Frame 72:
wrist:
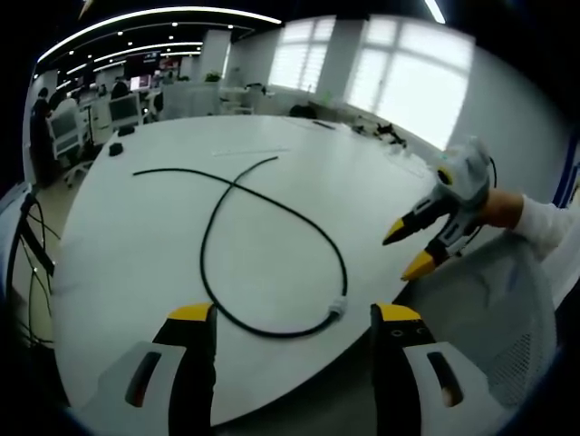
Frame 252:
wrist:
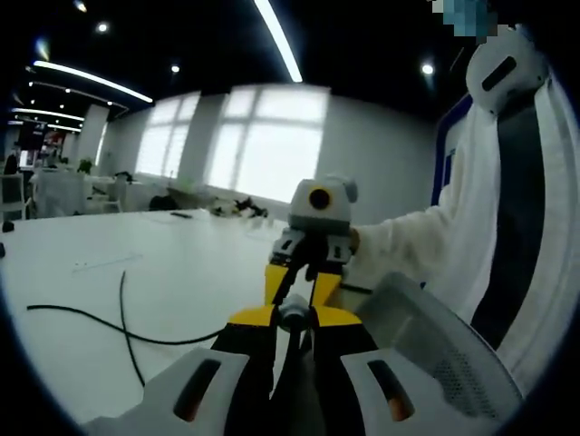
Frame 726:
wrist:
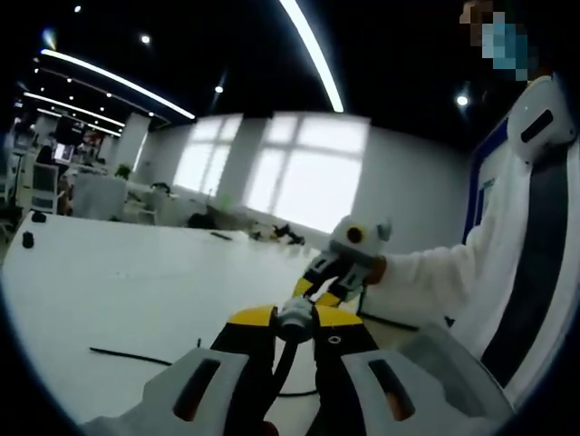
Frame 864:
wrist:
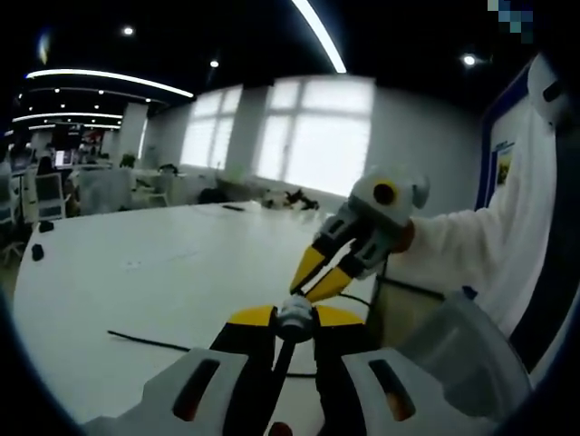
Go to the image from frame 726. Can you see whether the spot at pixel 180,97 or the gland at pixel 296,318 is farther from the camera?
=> The spot at pixel 180,97 is the farther one.
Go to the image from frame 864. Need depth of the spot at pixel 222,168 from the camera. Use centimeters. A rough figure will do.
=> It's roughly 314 centimeters from the lens.
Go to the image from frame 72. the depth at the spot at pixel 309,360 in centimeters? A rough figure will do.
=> The spot at pixel 309,360 sits about 18 centimeters away.
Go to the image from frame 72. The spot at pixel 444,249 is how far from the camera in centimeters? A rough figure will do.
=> About 19 centimeters from the camera.
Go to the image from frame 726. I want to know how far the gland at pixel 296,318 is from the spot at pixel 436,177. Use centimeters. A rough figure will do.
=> It's about 266 centimeters.
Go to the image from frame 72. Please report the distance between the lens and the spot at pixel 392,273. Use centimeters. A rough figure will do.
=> 32 centimeters.
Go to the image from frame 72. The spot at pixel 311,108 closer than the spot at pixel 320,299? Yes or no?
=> no
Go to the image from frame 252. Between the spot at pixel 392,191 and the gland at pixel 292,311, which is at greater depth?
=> The spot at pixel 392,191 is deeper.
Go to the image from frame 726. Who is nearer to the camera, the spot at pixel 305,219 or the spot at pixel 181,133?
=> The closer one is the spot at pixel 305,219.
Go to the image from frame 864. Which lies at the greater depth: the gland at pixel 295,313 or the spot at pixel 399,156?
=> Looks like the spot at pixel 399,156.
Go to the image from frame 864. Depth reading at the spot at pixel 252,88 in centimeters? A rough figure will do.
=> Depth: 271 centimeters.
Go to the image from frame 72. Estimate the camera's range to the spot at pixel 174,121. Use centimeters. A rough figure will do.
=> Close to 78 centimeters.
